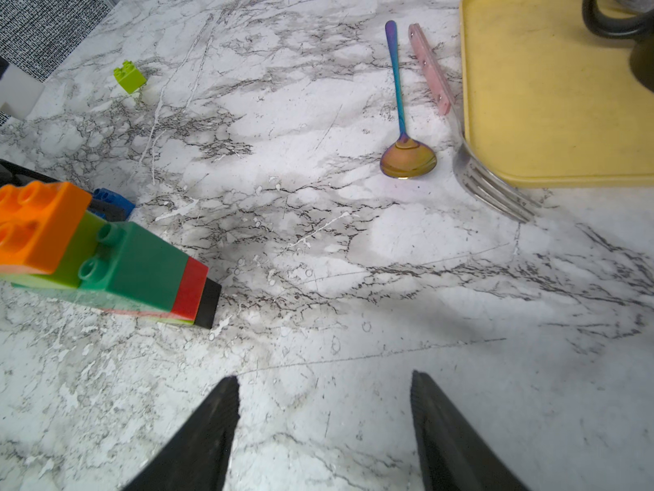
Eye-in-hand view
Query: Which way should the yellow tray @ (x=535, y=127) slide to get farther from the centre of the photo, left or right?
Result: Right
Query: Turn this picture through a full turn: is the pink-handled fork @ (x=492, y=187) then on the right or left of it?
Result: Right
